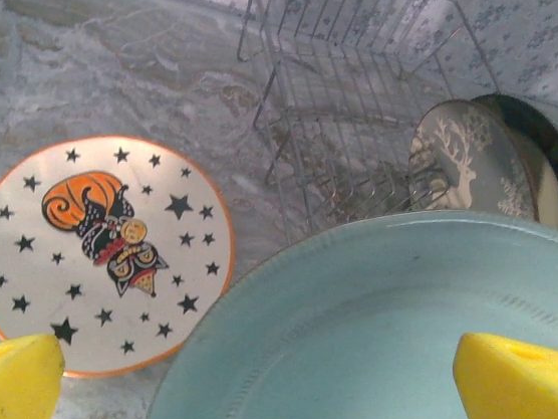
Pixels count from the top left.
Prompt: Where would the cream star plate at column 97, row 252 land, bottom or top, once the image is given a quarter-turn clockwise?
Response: Top.

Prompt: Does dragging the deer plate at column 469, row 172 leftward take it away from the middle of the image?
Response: No.

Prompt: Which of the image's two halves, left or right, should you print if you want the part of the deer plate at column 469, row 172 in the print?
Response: Right.

